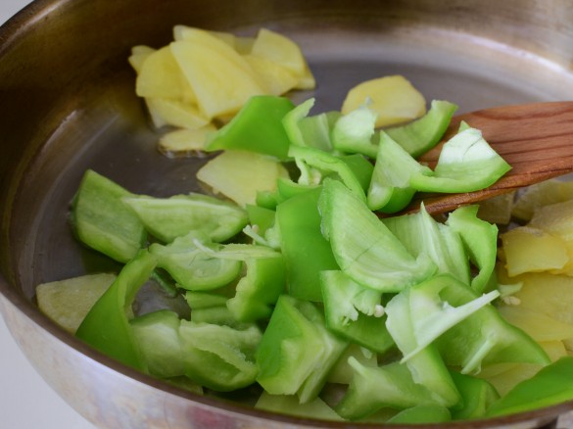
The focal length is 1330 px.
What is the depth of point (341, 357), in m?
0.454
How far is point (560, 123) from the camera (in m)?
0.519
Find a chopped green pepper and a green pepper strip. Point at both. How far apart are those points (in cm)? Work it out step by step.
Chopped green pepper: pixel (556, 384), depth ~ 42.7 cm
Green pepper strip: pixel (115, 313), depth ~ 44.8 cm
Difference across the image ~ 14.8 cm
Depth difference = 44.8 - 42.7 = 2.1 cm
Straight-line distance = sqrt(difference across the image**2 + depth difference**2) = sqrt(14.8**2 + 2.1**2) = 14.9 cm
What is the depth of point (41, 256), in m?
0.515
